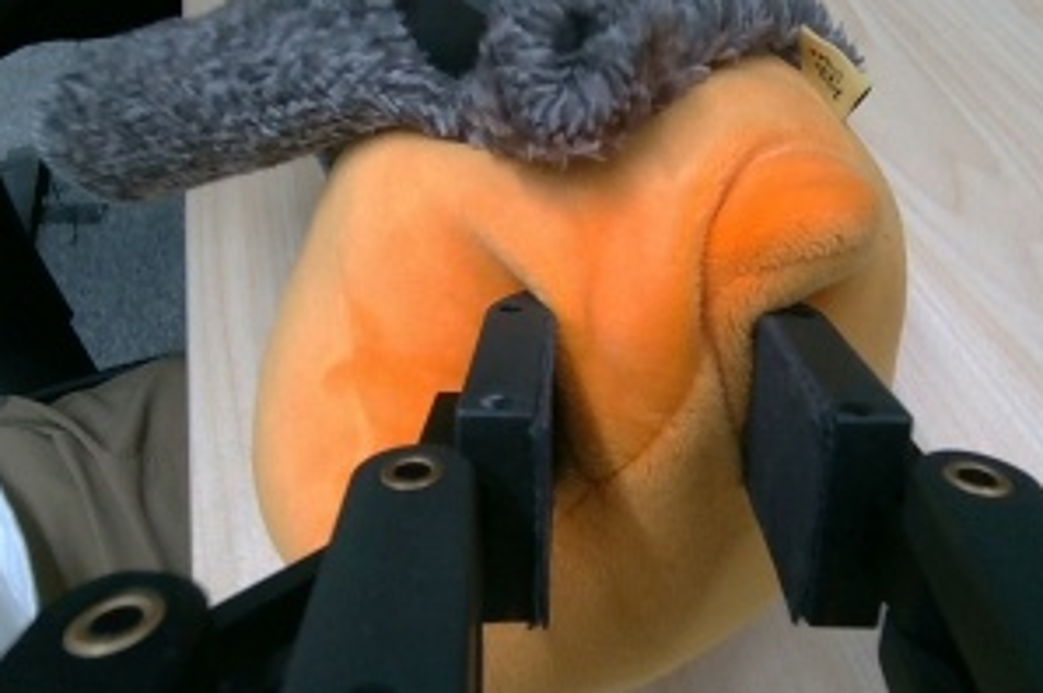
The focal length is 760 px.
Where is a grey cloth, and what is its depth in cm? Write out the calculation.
Location: (243, 89)
Edges: (78, 68), (821, 6)
Apparent span = √((821 - 78)² + (68 - 6)²) = 746 px
Physical span ≈ 13.3 cm
Depth = focal length × physical span / apparent span = 760 × 13.3 / 746 = 13.5 cm
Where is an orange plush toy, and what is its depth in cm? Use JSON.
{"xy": [726, 225], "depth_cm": 9.0}
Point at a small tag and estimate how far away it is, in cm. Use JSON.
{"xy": [827, 68], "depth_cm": 13.3}
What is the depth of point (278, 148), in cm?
13.5
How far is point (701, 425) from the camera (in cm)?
9.2
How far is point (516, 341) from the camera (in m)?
0.085
